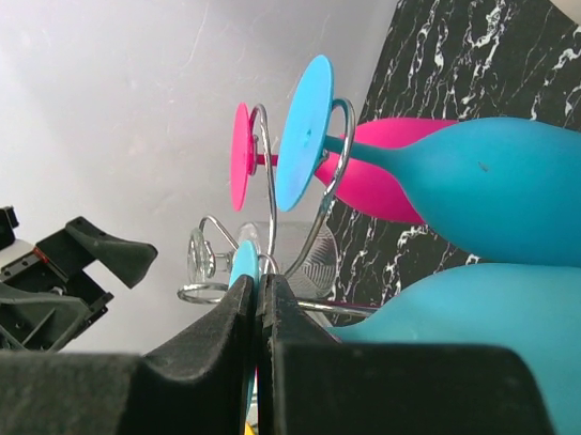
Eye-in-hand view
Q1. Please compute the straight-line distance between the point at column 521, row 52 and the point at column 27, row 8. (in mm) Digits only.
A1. 687

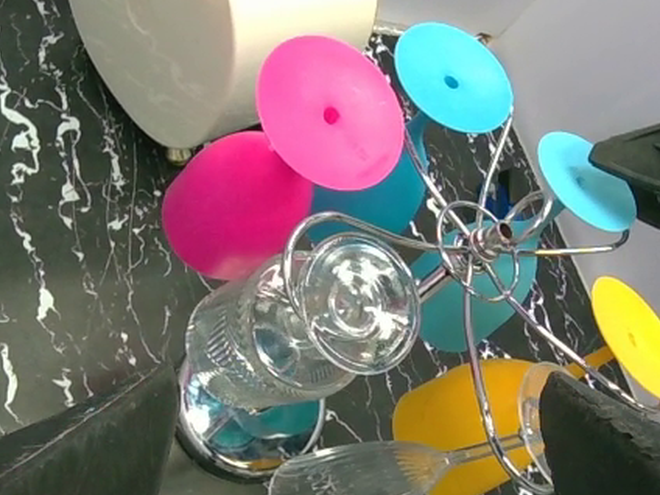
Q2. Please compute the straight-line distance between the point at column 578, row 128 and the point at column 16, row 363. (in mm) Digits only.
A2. 829

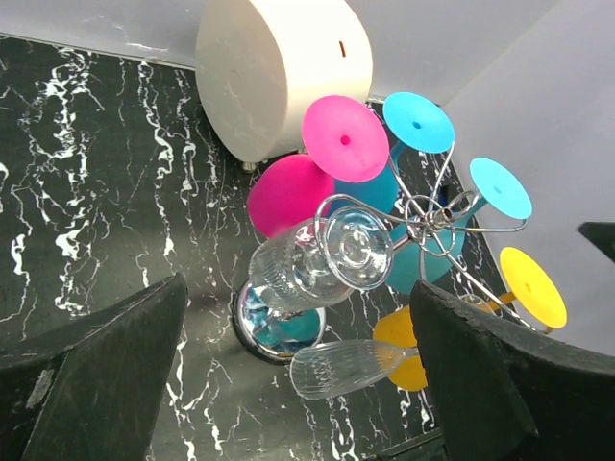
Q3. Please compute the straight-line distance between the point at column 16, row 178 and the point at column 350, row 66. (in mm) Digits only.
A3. 472

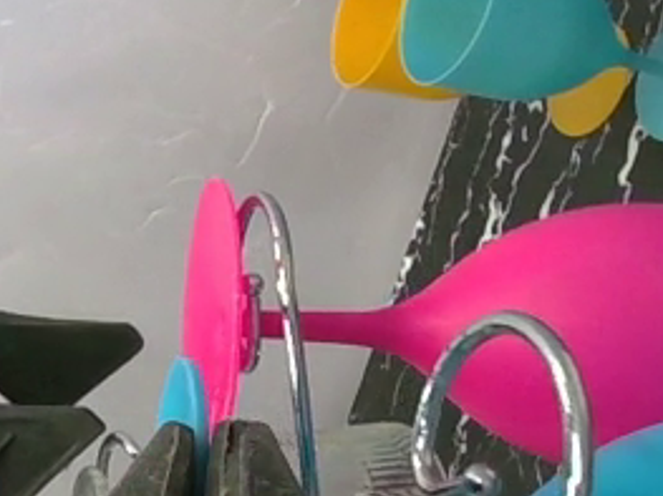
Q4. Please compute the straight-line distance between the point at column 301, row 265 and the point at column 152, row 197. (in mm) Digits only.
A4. 143

